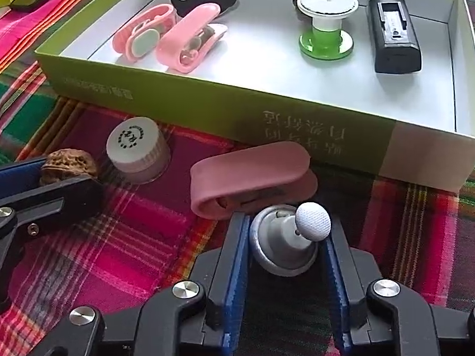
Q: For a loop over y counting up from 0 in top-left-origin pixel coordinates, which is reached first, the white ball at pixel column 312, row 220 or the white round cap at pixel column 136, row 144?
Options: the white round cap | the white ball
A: the white round cap
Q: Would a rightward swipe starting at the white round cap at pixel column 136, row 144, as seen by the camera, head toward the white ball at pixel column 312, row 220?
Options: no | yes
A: yes
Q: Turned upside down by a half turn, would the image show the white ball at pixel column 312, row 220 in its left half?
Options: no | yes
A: yes
